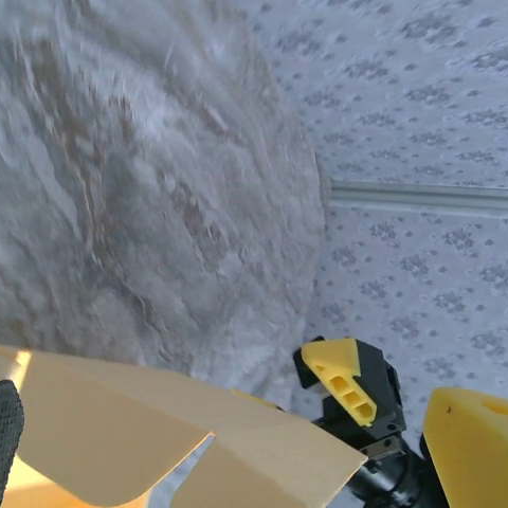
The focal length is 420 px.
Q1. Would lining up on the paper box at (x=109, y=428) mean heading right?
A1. nope

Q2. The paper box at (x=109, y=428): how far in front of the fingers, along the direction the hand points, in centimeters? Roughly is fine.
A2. 4

